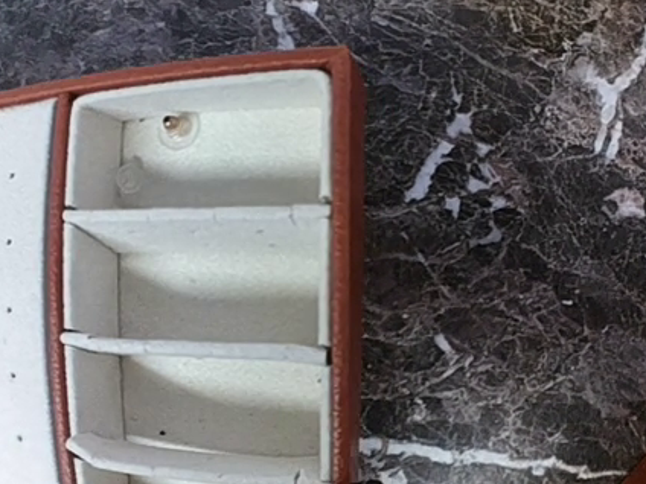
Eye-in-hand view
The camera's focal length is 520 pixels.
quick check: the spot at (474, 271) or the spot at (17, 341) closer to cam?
spot at (17, 341)

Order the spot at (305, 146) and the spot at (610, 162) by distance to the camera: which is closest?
spot at (305, 146)

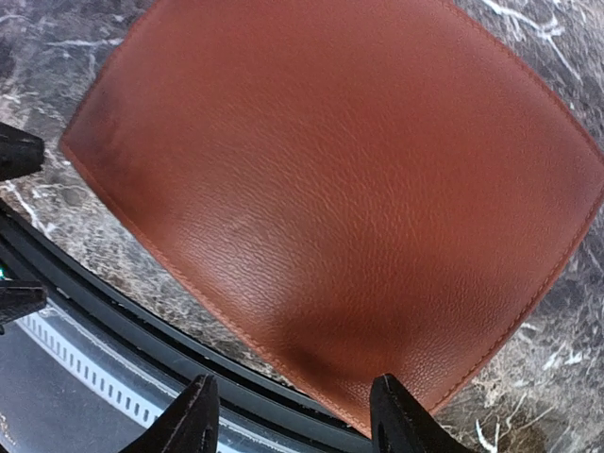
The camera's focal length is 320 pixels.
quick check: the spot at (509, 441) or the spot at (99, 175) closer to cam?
spot at (99, 175)

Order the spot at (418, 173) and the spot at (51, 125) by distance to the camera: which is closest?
spot at (418, 173)

